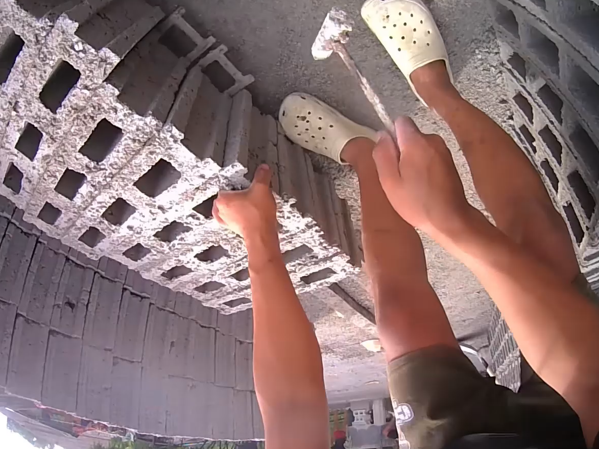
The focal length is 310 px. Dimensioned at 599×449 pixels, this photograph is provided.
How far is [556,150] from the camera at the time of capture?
401 mm

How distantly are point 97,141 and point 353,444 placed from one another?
651.9cm

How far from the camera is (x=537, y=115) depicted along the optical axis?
1.405ft

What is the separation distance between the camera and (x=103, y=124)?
1.060 feet

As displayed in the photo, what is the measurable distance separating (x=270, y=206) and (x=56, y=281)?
2.127 ft

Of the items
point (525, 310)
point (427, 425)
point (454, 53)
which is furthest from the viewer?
point (454, 53)

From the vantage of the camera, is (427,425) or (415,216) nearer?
(415,216)

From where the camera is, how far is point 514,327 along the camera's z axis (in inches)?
8.37

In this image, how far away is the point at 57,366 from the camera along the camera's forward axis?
53.5 centimetres

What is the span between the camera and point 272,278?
36.2cm

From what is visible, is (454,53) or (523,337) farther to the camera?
(454,53)

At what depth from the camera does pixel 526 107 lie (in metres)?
0.459

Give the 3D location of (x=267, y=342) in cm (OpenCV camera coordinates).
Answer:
(-3.5, 13.0, 32.6)

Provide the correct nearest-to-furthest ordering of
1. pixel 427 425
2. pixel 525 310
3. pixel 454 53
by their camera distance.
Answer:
pixel 525 310, pixel 427 425, pixel 454 53

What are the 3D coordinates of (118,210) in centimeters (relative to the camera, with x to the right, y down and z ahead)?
(-31.1, -2.6, 47.5)

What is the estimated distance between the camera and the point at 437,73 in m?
0.462

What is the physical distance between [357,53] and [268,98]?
197 millimetres

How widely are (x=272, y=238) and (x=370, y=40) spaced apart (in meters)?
0.402

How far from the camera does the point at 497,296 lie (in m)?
0.227

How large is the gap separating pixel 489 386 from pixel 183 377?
886mm

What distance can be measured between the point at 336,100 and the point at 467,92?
0.292 meters

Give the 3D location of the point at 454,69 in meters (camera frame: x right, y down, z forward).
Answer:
(0.320, -0.321, 0.528)
